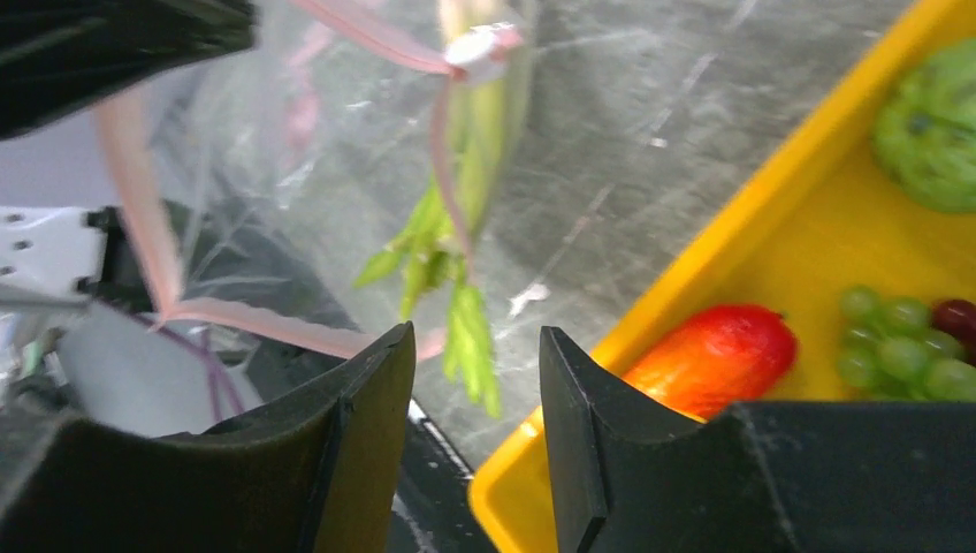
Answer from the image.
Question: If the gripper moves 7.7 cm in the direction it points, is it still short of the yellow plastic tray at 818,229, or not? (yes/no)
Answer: yes

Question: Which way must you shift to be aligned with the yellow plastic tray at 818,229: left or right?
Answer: right

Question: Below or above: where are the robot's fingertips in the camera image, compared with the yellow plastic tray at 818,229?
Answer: below

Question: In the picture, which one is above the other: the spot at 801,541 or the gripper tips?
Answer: the gripper tips

